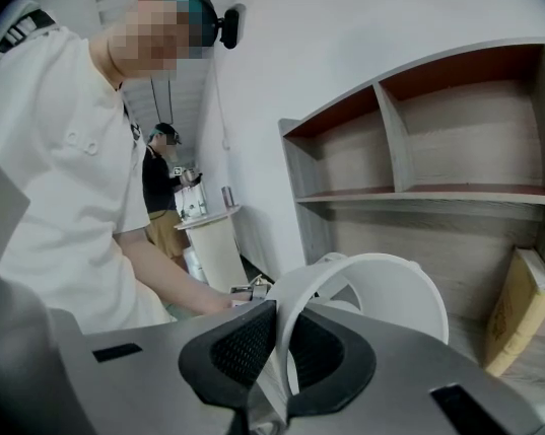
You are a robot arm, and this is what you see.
<question>What's the depth of the point at (273, 234) in this frame? Use centimeters. Round it. Digits only.</question>
<answer>104</answer>
<question>Can you tell how far the point at (167, 120) is from the camera? Use centimeters. Round it. Digits only.</question>
<answer>202</answer>
<question>What's the range from the camera to the point at (299, 297)? Use centimeters. Round it. Digits only.</question>
<answer>9</answer>
<question>distance camera the point at (271, 173)
Use centimeters. Round it. Digits only.</question>
<answer>87</answer>
<question>From the camera, how far is the point at (255, 167)? Use centimeters. Round it. Digits only.</question>
<answer>104</answer>
